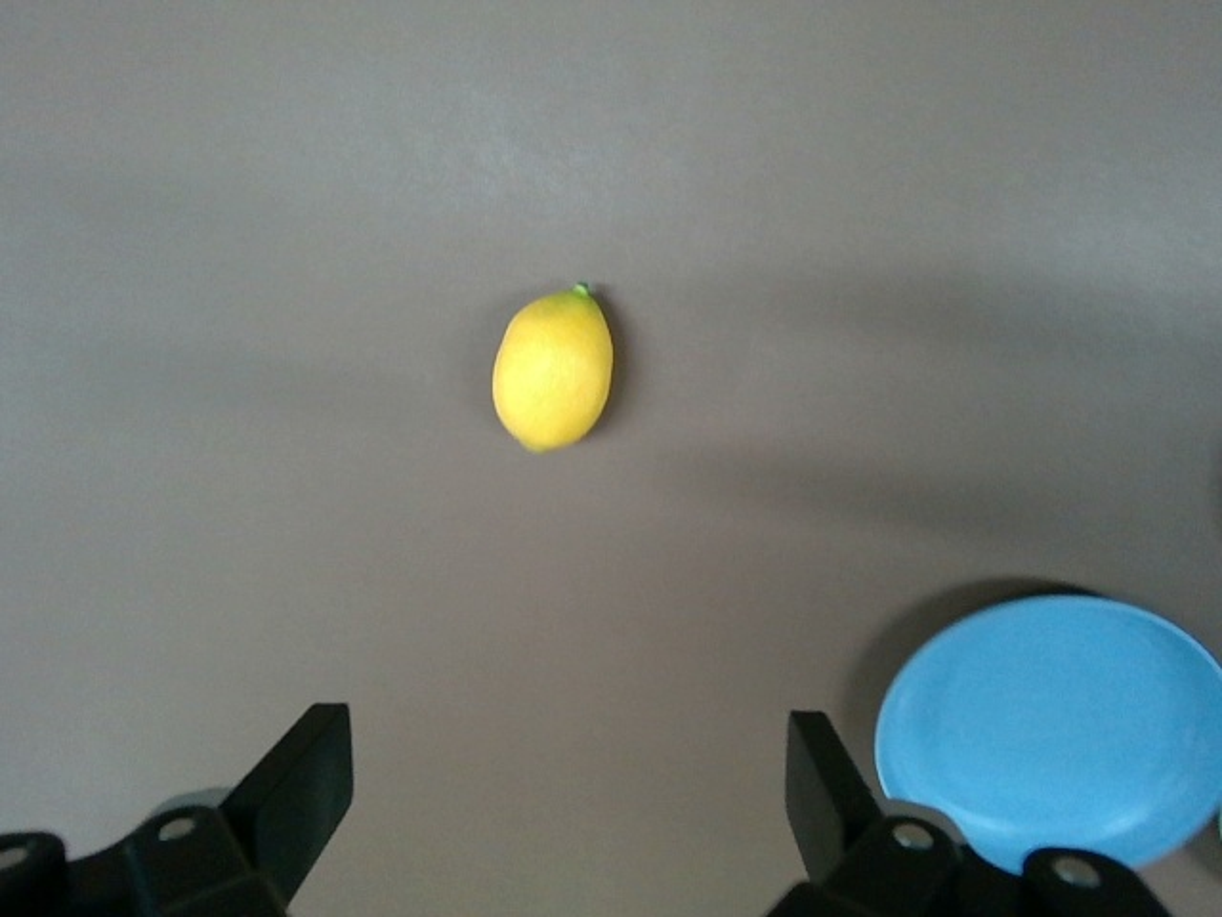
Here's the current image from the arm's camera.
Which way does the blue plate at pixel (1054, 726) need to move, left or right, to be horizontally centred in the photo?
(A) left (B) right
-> (A) left
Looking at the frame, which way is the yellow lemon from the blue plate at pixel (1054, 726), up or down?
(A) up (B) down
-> (A) up
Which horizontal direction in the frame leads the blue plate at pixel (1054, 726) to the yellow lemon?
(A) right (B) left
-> (B) left
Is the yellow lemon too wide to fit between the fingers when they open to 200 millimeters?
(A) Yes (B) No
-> (B) No
